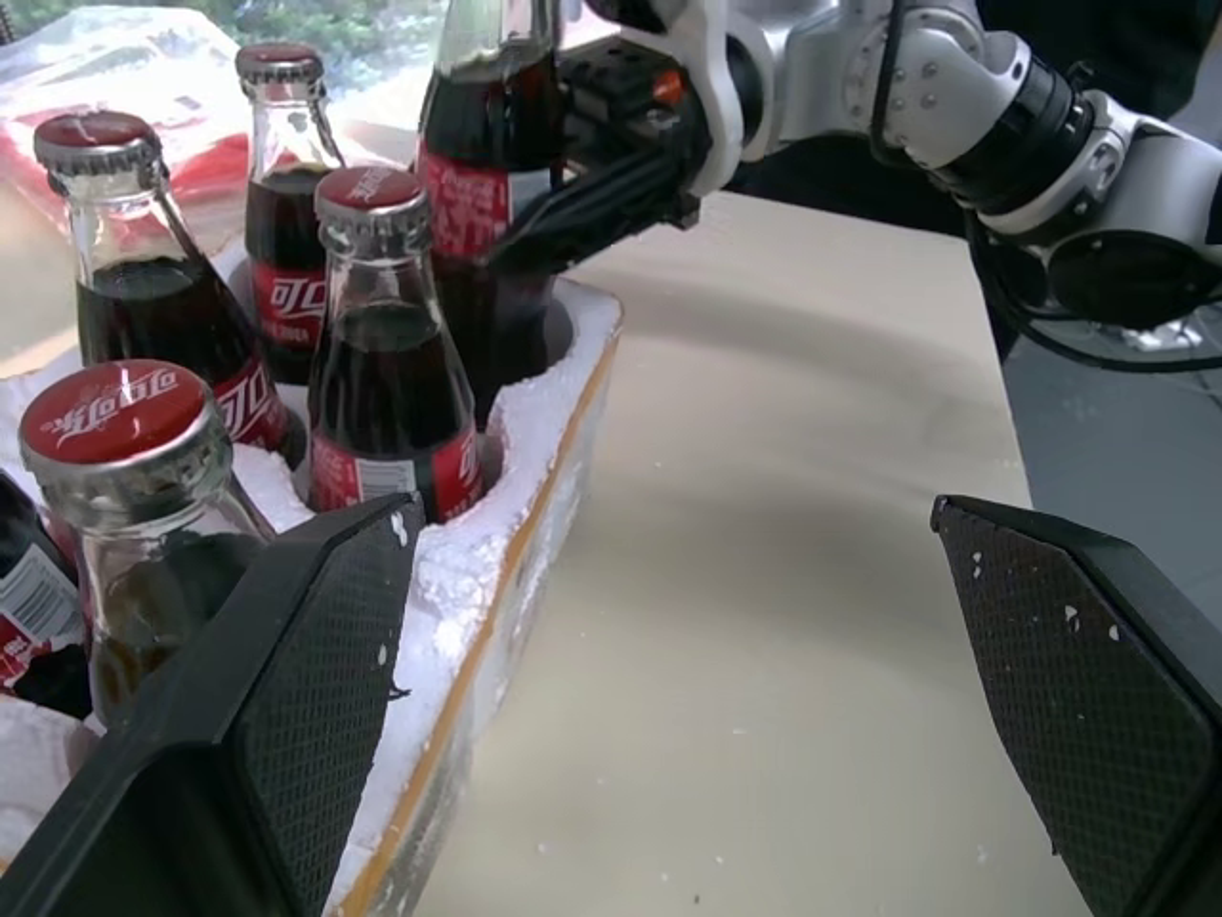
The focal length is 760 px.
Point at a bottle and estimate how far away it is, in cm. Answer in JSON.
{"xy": [155, 300], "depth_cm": 20.9}
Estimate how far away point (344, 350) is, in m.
0.201
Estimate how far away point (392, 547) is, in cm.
9.1
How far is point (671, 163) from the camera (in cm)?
25.6
